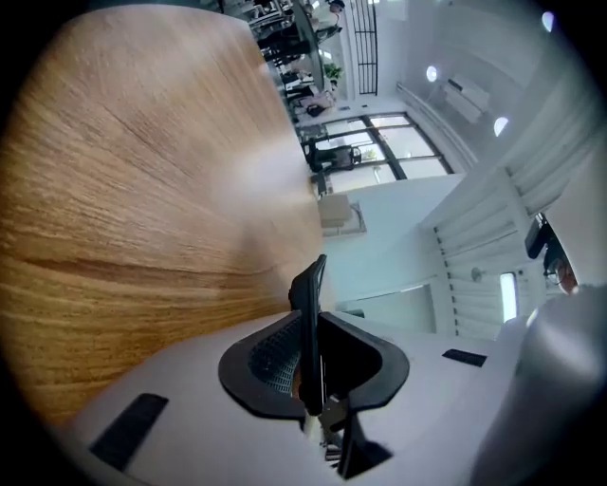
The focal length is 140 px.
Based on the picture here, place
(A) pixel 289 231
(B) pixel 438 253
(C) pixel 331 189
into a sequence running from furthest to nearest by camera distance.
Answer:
(C) pixel 331 189 > (B) pixel 438 253 > (A) pixel 289 231

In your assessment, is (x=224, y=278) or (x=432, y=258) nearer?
(x=224, y=278)

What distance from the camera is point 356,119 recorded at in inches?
140.22

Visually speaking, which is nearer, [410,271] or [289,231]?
[289,231]

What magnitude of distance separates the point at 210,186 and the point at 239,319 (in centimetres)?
10.8

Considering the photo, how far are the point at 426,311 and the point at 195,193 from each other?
3.452 meters

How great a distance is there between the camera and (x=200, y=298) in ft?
0.240

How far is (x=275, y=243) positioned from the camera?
20.3 centimetres

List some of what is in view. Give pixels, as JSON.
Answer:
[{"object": "calculator", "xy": [308, 314]}]

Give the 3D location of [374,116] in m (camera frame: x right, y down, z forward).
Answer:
(2.146, -4.003, 3.455)

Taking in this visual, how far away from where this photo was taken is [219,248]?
0.099 m

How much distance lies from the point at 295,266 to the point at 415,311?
314.4 cm

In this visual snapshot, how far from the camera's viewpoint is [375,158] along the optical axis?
10.535 feet

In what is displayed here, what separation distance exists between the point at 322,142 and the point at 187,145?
449.3cm

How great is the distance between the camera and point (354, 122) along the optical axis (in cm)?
356.9

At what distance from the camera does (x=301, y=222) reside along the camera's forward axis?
387 millimetres

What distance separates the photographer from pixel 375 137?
129.35 inches

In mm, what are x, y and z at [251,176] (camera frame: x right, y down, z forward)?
(-69, -83, 166)
